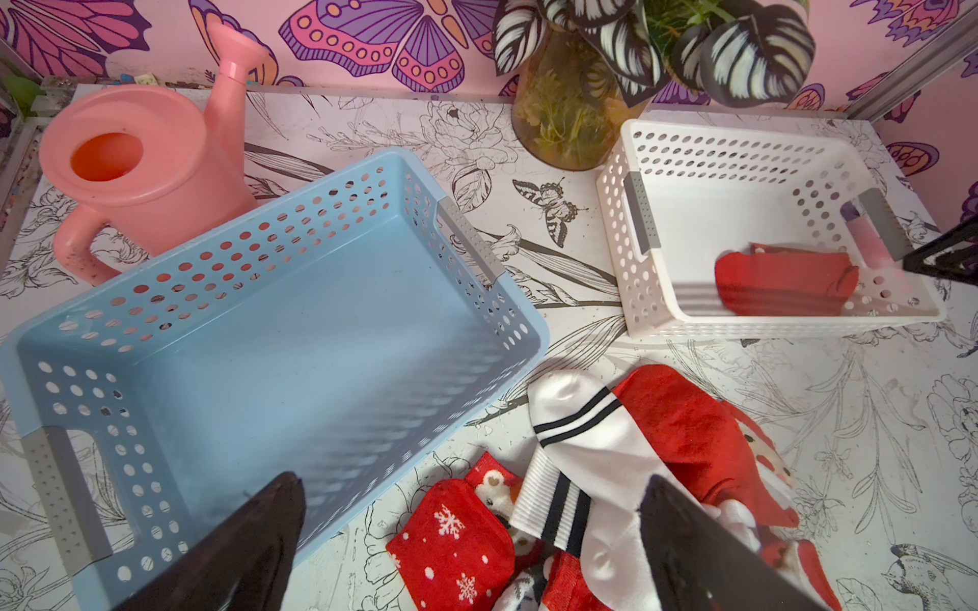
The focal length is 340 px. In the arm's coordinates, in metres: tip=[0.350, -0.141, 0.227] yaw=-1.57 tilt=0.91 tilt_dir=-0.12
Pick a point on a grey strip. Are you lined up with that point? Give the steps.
Grey strip: pixel (73, 520)
Spot straight below the gripper: (432, 475)
Error right in the image ≈ -0.196 m
Error up in the image ≈ -0.019 m
Image right, in the arm's axes = (cos(yaw), sin(yaw)) = (cos(-1.57), sin(-1.57)) = (0.001, -1.000)
Image up, in the arm's axes = (-sin(yaw), cos(yaw)) = (1.000, 0.001)
Move = error right · image right + error up · image up = -0.196 · (0.001, -1.000) + (-0.019) · (1.000, 0.001) = (-0.019, 0.196) m
Goal = tip + move = (0.350, -0.141) + (-0.019, 0.196) = (0.331, 0.055) m
Distance to move = √((-0.019)² + 0.196²) = 0.197 m
Lined up (within 0.02 m)? 0.197 ≥ 0.02, so no
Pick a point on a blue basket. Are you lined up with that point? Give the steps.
Blue basket: pixel (307, 344)
Spot straight below the gripper: (432, 475)
Error right in the image ≈ -0.117 m
Error up in the image ≈ 0.101 m
Image right, in the arm's axes = (cos(yaw), sin(yaw)) = (cos(-1.57), sin(-1.57)) = (0.001, -1.000)
Image up, in the arm's axes = (-sin(yaw), cos(yaw)) = (1.000, 0.001)
Move = error right · image right + error up · image up = -0.117 · (0.001, -1.000) + 0.101 · (1.000, 0.001) = (0.101, 0.117) m
Goal = tip + move = (0.350, -0.141) + (0.101, 0.117) = (0.451, -0.024) m
Distance to move = √(0.101² + 0.117²) = 0.155 m
Lined up (within 0.02 m)? 0.155 ≥ 0.02, so no
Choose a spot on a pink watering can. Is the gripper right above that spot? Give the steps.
Pink watering can: pixel (147, 160)
Spot straight below the gripper: (432, 475)
Error right in the image ≈ -0.202 m
Error up in the image ≈ 0.180 m
Image right, in the arm's axes = (cos(yaw), sin(yaw)) = (cos(-1.57), sin(-1.57)) = (0.001, -1.000)
Image up, in the arm's axes = (-sin(yaw), cos(yaw)) = (1.000, 0.001)
Move = error right · image right + error up · image up = -0.202 · (0.001, -1.000) + 0.180 · (1.000, 0.001) = (0.180, 0.202) m
Goal = tip + move = (0.350, -0.141) + (0.180, 0.202) = (0.530, 0.061) m
Distance to move = √(0.180² + 0.202²) = 0.271 m
Lined up (within 0.02 m)? 0.271 ≥ 0.02, so no
